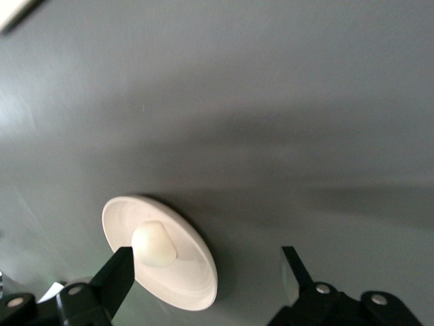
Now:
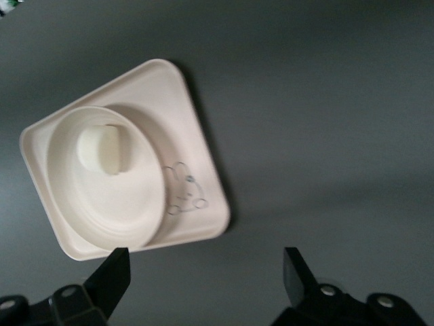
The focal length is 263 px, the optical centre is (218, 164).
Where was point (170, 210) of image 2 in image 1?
out of view
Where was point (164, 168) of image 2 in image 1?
out of view
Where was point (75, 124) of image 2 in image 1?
out of view
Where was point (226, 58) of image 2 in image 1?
out of view
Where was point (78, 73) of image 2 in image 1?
out of view
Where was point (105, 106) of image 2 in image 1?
out of view
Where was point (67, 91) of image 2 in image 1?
out of view
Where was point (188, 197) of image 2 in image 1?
out of view
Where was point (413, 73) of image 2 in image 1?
out of view
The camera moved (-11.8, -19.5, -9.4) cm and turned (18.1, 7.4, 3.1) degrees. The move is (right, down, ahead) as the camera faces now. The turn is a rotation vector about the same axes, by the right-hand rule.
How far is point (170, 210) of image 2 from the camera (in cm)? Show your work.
Same point in image 1: out of view, so can't triangulate
Depth by eye ≈ 35.0 cm
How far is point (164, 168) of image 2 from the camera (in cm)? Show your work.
Same point in image 1: out of view, so can't triangulate
Depth by eye ≈ 33.9 cm
